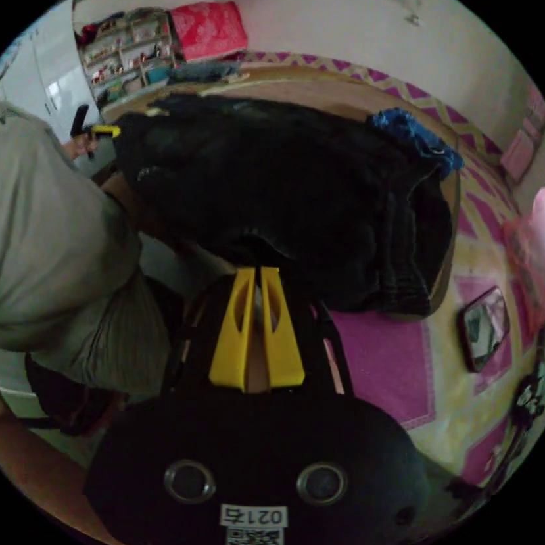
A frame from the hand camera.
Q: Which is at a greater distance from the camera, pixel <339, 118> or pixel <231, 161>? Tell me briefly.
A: The farther one is pixel <339, 118>.
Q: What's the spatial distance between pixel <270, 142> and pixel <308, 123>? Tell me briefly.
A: Straight line: 0.194 m.
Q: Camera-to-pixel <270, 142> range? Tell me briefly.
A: That's 0.277 m.
